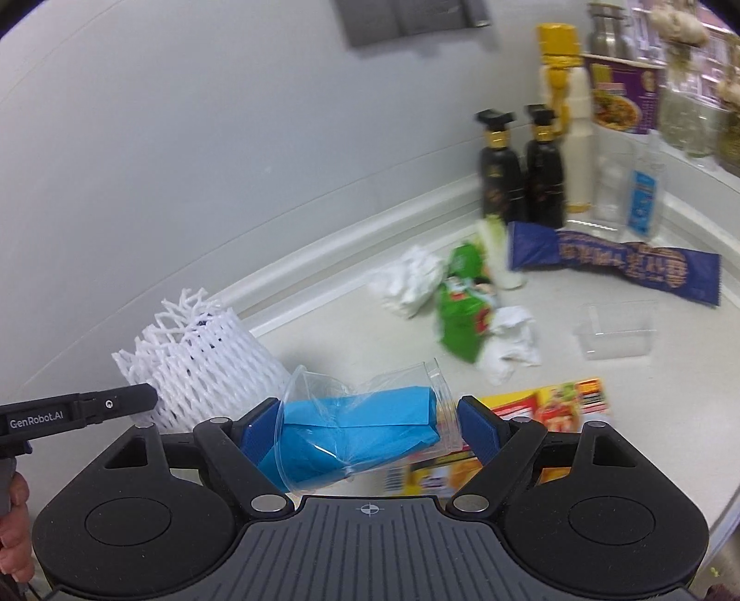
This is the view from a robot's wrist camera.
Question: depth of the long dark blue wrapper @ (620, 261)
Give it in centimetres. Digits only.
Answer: 28.3

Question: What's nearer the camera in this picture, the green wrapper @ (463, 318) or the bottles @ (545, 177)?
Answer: green wrapper

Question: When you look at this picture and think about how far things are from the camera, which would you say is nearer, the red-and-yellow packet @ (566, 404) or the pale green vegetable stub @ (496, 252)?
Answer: red-and-yellow packet

